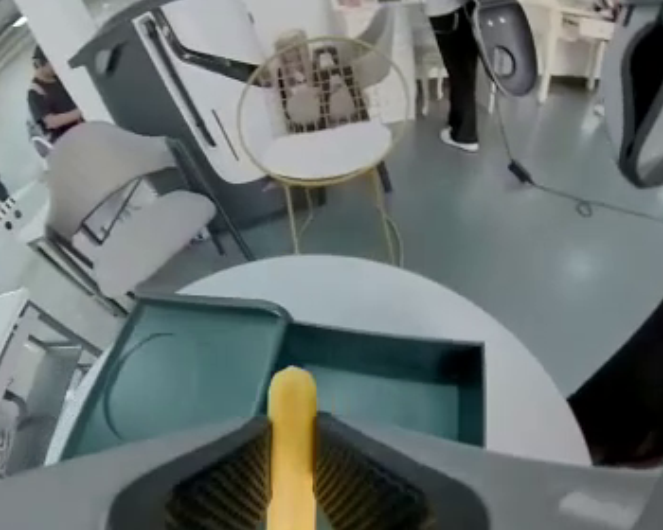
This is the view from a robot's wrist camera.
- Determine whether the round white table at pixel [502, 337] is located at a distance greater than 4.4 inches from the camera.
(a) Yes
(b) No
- (a)
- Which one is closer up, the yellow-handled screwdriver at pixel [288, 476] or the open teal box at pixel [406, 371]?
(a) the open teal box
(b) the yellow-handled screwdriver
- (b)
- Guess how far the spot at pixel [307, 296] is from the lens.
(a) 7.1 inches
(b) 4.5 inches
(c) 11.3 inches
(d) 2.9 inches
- (c)
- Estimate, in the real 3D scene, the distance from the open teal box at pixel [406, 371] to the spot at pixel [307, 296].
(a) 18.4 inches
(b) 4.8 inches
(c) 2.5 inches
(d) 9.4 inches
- (b)
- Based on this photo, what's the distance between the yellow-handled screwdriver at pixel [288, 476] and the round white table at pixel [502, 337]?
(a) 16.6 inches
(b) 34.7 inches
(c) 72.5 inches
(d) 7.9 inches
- (d)
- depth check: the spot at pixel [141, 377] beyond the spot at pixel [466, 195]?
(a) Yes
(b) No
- (b)
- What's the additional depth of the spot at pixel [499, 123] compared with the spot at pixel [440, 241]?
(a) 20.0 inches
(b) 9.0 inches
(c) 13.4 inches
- (a)
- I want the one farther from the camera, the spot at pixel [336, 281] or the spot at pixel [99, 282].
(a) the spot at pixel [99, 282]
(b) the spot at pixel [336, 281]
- (a)
